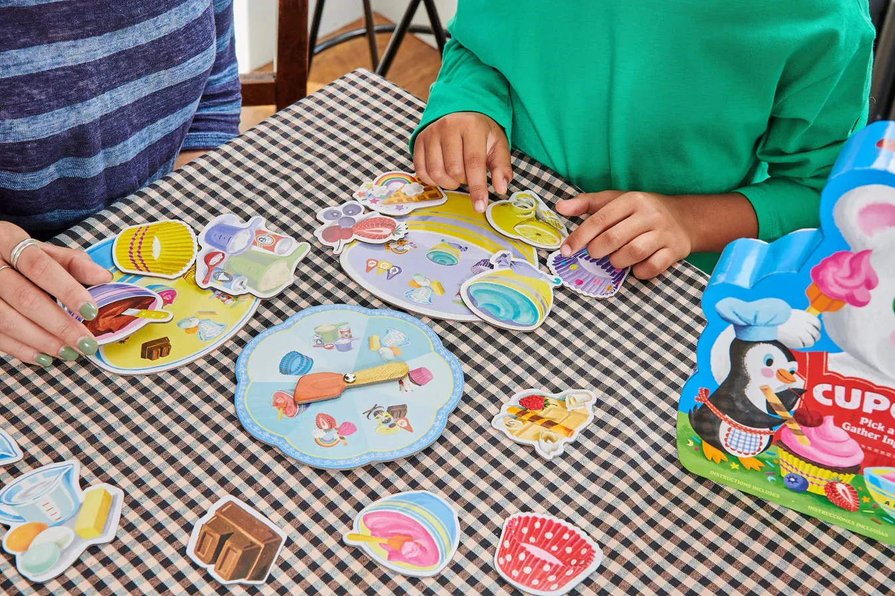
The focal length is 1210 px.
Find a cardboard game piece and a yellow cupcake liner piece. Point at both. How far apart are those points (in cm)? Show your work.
Cardboard game piece: at (357, 406), depth ≈ 82.2 cm
Yellow cupcake liner piece: at (155, 249), depth ≈ 90.7 cm
Gap across the image ≈ 19.1 cm
Depth gap = 90.7 − 82.2 = 8.5 cm
Distance = √(gap across the image² + depth gap²) = √(19.1² + 8.5²) = 20.9 cm
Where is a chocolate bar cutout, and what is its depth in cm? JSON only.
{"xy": [243, 546], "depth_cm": 75.1}
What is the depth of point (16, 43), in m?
0.907
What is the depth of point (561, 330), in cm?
88.6
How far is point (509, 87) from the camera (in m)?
1.070
